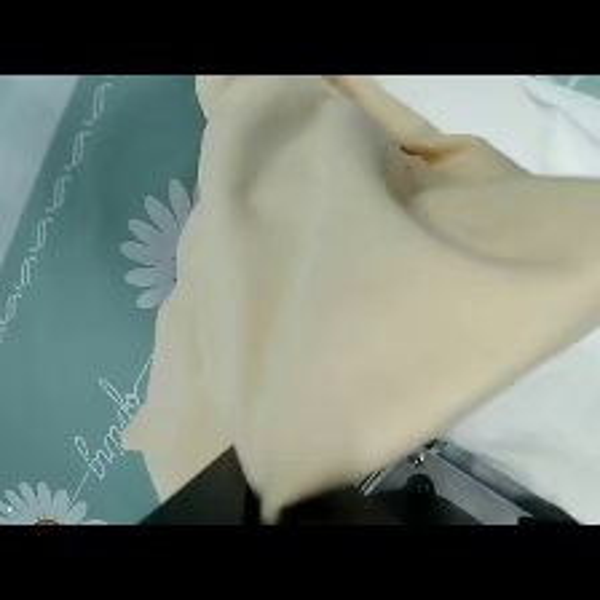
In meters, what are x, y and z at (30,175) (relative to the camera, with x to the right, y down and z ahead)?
(-0.168, -0.116, 0.449)

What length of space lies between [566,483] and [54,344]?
16.06 inches

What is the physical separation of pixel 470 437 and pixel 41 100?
1.284 feet

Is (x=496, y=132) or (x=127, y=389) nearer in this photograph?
(x=496, y=132)

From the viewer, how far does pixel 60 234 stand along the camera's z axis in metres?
0.461

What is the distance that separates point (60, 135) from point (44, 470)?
0.289 metres

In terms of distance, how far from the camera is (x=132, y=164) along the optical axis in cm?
42.9

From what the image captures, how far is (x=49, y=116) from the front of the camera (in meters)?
0.430

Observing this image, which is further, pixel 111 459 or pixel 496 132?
pixel 111 459

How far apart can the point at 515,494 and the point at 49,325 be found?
385 millimetres

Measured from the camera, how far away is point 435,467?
471 millimetres

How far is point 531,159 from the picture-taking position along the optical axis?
382mm

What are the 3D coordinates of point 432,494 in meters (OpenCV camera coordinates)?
(0.134, 0.124, 0.480)

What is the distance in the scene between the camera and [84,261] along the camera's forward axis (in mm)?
464

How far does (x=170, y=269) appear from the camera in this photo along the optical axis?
0.451 metres

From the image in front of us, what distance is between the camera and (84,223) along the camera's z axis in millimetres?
453

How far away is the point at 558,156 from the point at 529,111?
3.3cm

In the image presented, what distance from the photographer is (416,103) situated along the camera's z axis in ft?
1.258

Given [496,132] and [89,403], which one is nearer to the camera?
[496,132]

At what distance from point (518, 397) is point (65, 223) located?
353mm

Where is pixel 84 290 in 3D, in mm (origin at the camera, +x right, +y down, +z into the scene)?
(-136, -34, 474)
